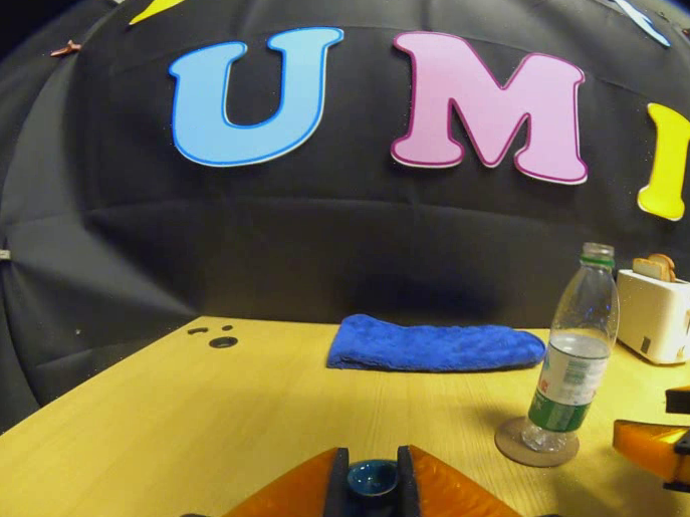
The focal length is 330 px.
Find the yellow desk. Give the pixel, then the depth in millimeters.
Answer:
[175, 419], 287 millimeters

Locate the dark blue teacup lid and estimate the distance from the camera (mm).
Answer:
(373, 484), 97 mm

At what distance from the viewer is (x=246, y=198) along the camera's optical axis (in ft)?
1.800

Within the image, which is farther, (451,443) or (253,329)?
(253,329)

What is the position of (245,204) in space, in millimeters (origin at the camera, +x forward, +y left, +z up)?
(552, 179, 115)

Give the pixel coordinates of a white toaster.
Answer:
[662, 315]

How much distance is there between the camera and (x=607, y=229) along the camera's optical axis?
1.514 ft

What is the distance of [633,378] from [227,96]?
0.868m

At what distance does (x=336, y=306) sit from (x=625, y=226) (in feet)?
2.016

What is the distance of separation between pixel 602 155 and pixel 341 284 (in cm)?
58.5

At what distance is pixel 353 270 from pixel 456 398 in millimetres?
307

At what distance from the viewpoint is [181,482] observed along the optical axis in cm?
18.5

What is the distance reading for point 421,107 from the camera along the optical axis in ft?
1.540

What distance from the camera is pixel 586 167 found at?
1.446ft

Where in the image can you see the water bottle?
(573, 353)

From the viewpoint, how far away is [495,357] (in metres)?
0.399

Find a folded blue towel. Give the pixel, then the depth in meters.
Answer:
(434,346), 0.473 meters

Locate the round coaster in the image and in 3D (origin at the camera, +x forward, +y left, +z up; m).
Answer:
[534,457], at (0.201, -0.177, -0.203)

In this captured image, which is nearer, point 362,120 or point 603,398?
point 603,398

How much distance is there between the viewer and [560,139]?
436mm

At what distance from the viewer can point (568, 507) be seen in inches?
4.95

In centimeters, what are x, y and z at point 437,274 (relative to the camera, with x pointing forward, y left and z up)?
(54.3, -16.2, -3.0)

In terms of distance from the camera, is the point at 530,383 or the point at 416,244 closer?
the point at 530,383
